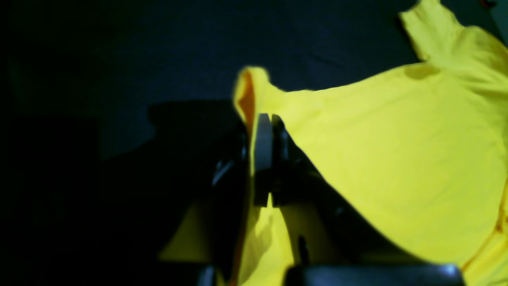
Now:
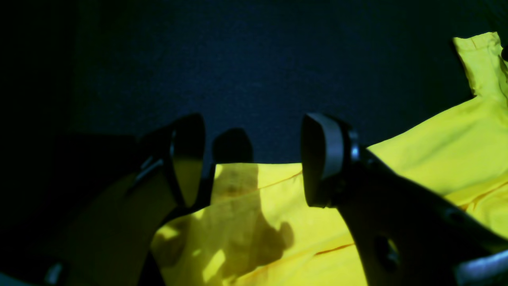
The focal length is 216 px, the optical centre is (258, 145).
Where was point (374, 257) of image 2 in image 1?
on the gripper
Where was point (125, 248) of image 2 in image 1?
on the gripper
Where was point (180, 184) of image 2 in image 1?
on the gripper
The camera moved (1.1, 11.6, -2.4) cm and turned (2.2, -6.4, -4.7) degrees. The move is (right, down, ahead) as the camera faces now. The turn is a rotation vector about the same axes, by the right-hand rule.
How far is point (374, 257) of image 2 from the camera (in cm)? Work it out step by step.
In image 1: it moves with the camera, so can't triangulate
Depth: about 6.7 cm
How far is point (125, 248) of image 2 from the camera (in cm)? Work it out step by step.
In image 1: it moves with the camera, so can't triangulate
Depth: about 6.4 cm
